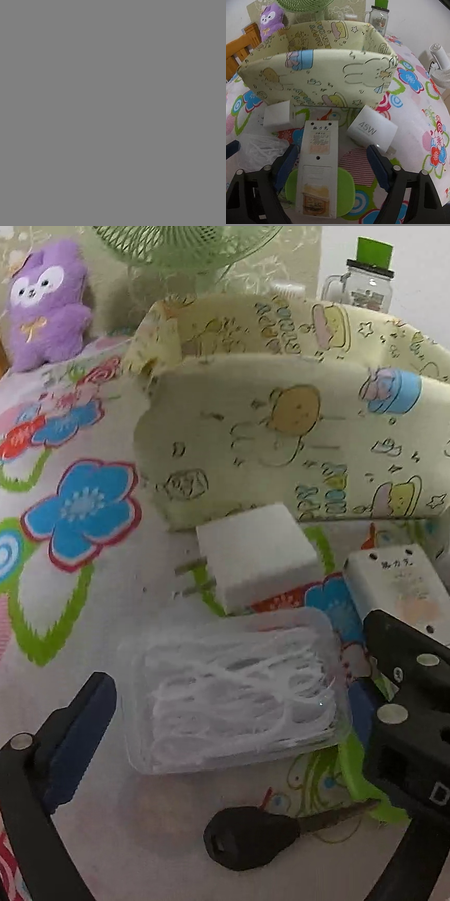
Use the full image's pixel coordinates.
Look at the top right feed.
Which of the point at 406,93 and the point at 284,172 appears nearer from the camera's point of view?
the point at 284,172

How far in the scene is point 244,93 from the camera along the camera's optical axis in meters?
0.190

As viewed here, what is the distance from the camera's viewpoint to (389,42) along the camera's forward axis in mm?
319

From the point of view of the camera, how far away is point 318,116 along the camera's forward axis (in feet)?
0.523

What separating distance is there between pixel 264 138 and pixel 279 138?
0.029 meters

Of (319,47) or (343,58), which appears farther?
(319,47)

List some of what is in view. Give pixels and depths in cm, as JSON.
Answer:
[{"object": "yellow fabric bin", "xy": [315, 76], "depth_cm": 10.2}, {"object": "desk", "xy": [419, 120], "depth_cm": 15.7}, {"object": "long white case", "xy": [318, 165], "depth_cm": 10.1}]

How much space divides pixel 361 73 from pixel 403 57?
289 millimetres

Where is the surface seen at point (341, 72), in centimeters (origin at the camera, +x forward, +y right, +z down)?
(9.8, 0.4, -3.8)

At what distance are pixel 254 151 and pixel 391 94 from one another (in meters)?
0.266

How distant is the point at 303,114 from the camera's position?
0.161 meters

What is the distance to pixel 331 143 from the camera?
0.375ft

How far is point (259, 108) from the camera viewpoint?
6.61 inches

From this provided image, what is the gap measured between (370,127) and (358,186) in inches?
3.14

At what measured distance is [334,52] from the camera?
3.19 inches

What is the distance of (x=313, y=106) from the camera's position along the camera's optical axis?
0.547 ft

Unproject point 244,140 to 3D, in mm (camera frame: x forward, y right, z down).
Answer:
(135, -174, 51)

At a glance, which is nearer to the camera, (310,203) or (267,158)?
(310,203)
